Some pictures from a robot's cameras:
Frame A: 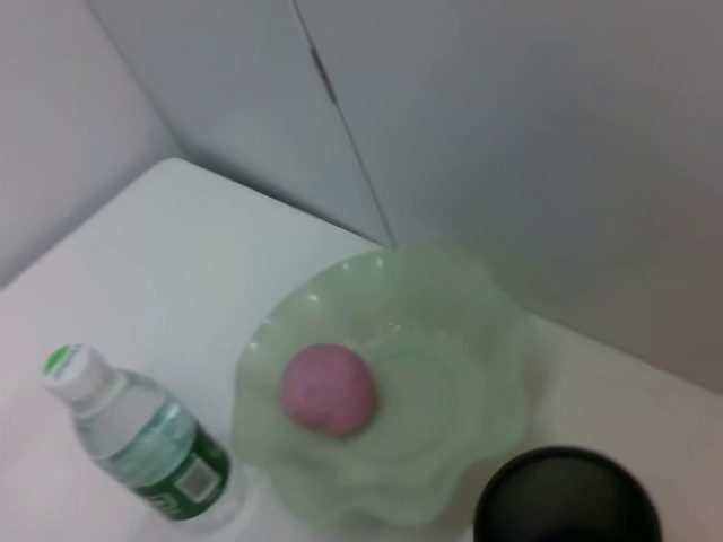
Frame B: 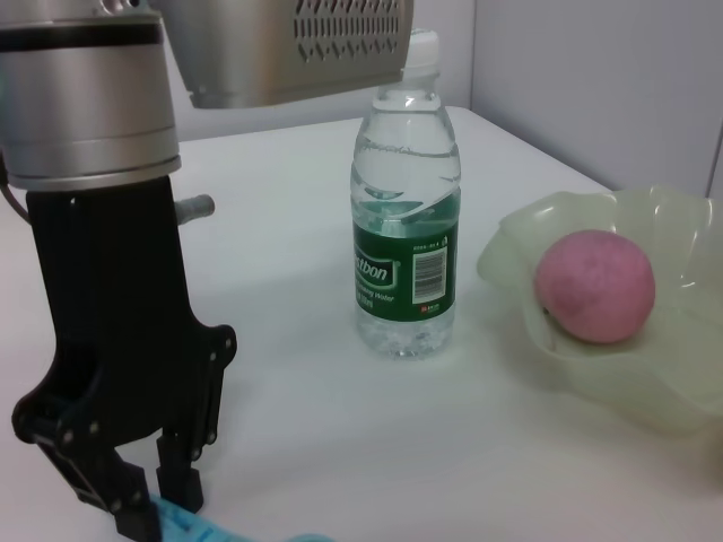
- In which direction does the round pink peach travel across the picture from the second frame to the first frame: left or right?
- left
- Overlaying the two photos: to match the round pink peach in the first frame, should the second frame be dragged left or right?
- left
